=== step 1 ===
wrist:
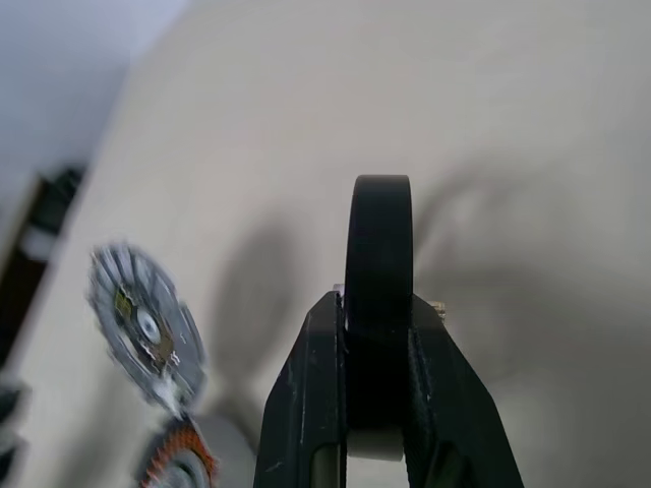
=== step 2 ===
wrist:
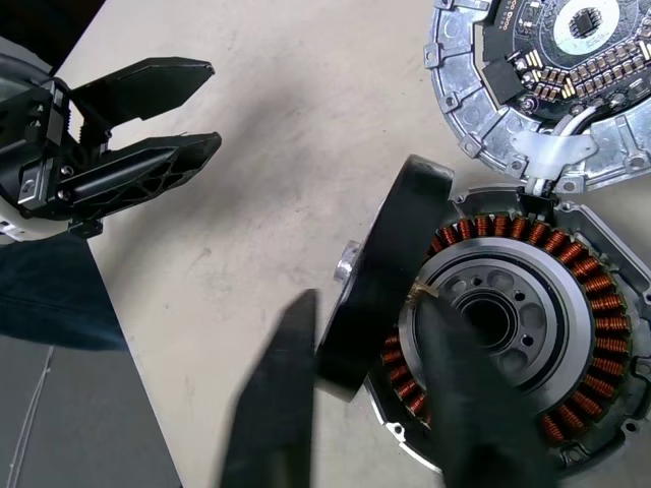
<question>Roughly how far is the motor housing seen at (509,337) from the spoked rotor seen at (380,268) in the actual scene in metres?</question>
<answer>About 0.055 m.</answer>
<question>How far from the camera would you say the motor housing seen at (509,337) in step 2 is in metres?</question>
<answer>Approximately 0.115 m.</answer>
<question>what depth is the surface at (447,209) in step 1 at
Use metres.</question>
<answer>Roughly 0.153 m from the viewpoint.</answer>
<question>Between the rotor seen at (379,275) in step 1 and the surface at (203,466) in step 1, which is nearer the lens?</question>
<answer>That would be the rotor seen at (379,275) in step 1.</answer>
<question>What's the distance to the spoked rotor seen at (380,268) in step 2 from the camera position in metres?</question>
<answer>0.086 m from the camera.</answer>
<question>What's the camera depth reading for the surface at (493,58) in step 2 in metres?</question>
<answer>Looks like 0.120 m.</answer>
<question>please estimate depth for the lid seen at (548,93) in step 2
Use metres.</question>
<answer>Roughly 0.112 m.</answer>
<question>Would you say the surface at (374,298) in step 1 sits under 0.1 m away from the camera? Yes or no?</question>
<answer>yes</answer>
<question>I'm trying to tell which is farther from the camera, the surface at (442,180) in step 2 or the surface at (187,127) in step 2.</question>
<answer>The surface at (187,127) in step 2 is deeper.</answer>
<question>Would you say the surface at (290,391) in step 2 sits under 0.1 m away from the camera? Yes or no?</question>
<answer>yes</answer>
